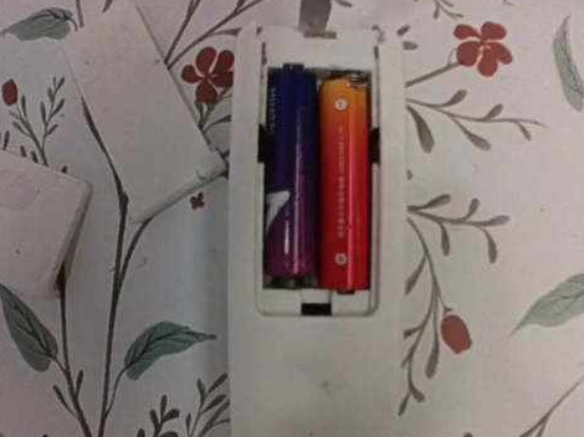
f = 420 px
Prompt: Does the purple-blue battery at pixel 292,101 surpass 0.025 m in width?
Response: no

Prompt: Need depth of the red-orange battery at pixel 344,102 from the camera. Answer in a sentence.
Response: The camera sees the red-orange battery at pixel 344,102 at a depth of 0.079 m.

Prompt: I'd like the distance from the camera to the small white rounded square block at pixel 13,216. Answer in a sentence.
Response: The small white rounded square block at pixel 13,216 sits 0.096 m from the camera.

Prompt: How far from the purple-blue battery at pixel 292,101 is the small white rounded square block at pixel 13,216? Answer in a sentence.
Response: The distance separating the small white rounded square block at pixel 13,216 and the purple-blue battery at pixel 292,101 is roughly 0.082 m.

